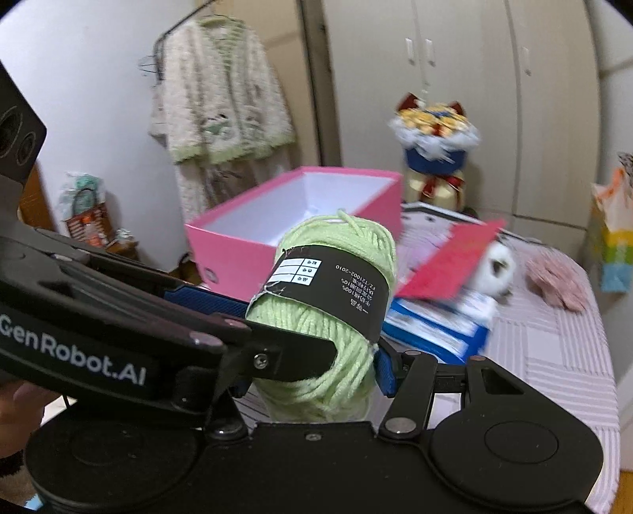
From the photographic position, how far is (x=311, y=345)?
0.097 meters

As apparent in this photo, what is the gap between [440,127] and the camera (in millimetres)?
700

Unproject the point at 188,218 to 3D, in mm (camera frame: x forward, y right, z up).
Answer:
(1109, -506, 227)

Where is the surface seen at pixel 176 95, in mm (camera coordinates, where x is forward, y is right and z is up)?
(840, -493, 645)

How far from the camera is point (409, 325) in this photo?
29.4 cm

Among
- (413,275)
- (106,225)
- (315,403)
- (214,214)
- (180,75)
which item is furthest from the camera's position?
(106,225)

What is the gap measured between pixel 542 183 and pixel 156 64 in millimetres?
1778

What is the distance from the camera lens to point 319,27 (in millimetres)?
997

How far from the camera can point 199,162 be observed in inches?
40.62

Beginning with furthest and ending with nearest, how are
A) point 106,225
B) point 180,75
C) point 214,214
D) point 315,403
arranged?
point 106,225 > point 180,75 > point 214,214 > point 315,403

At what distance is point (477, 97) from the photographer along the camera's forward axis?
769 mm

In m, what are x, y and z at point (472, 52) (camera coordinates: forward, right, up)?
(0.683, 0.547, 0.762)

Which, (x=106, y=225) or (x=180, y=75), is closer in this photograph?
(x=180, y=75)

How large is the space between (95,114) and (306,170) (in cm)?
129.5

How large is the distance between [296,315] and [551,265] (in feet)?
1.327

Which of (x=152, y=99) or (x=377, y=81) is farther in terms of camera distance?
(x=152, y=99)

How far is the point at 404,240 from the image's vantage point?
50.3cm

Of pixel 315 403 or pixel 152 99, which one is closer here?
pixel 315 403

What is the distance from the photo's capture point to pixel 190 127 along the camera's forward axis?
902 mm

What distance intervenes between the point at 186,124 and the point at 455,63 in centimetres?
97.8

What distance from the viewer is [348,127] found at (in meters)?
1.056

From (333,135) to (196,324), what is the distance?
1.384 metres

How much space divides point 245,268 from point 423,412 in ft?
0.974
